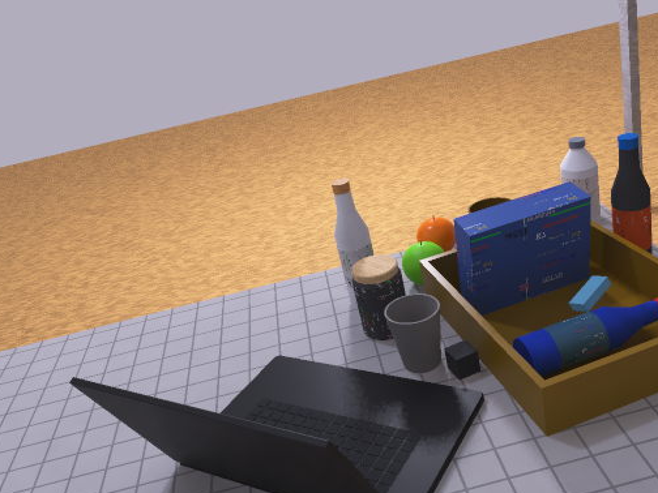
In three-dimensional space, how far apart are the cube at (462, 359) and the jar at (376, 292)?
17.6 cm.
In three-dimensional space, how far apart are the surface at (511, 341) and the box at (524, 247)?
14.9 cm.
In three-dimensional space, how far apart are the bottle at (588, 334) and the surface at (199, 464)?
54.8 cm.
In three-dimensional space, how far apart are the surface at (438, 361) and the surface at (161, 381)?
46.2 cm.
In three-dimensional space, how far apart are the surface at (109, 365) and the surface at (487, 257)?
68.7 cm.
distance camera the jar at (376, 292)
109.4 cm.
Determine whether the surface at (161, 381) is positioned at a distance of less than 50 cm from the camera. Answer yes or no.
No.
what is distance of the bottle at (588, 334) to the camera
94.7 cm.
